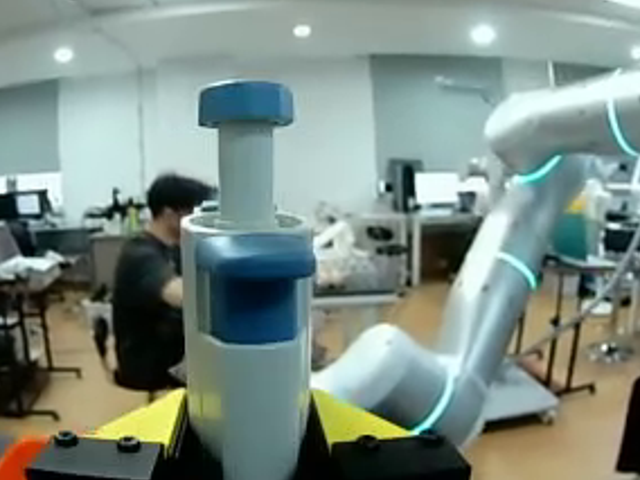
Guess how far the surface at (341, 188) is from the lens. Use a full sentence. In camera coordinates, the surface at (341, 188) has a depth of 5.39 m.
From this vantage point, how far off is the surface at (449, 183)? Use a full sentence. The distance from the camera to the surface at (449, 183) is 5.34 m.
Less than 1 m from the camera: is that where the surface at (375, 341) is? Return a boolean. True
Please determine how far apart the surface at (375, 341) and the surface at (113, 100) are. Use a full sentence. The vector from the surface at (375, 341) to the surface at (113, 100) has a length of 5.28 m.
